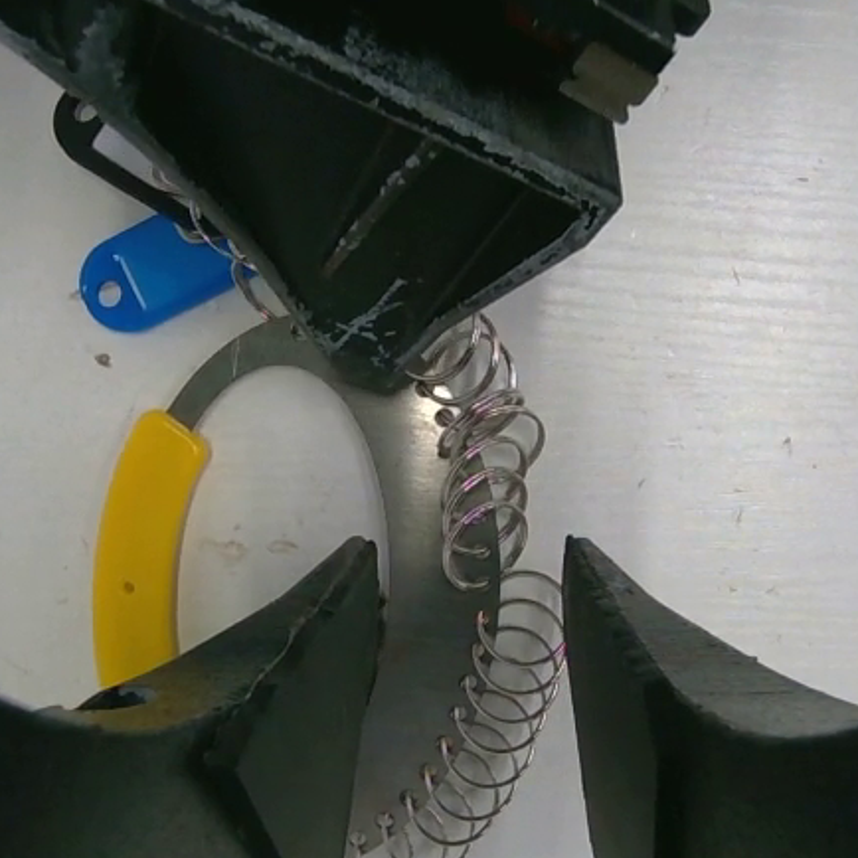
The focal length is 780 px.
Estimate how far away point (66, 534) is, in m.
0.18
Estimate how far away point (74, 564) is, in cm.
18.5
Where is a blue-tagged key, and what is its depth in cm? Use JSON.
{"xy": [145, 275], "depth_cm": 17.5}
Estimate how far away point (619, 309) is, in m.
0.18
